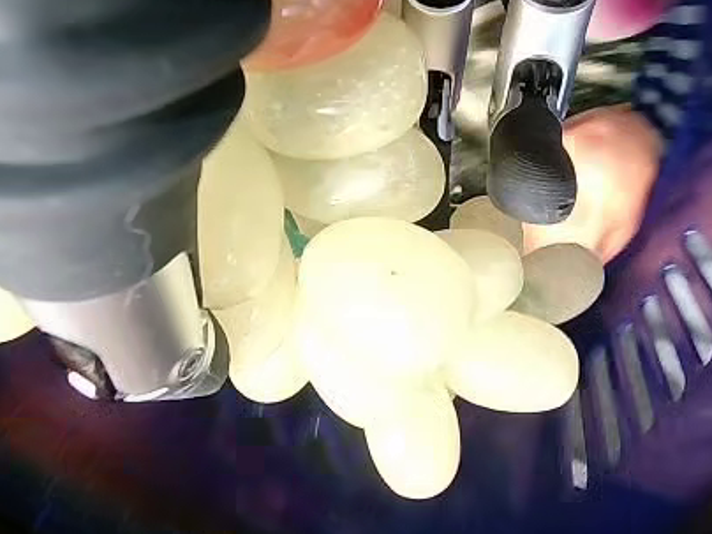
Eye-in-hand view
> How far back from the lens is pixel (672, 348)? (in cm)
19cm
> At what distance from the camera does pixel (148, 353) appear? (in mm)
78mm
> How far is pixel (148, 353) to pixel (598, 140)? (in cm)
24cm
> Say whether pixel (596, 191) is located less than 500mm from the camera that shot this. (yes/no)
yes
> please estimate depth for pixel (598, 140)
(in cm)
25cm
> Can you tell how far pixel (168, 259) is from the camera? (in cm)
7cm
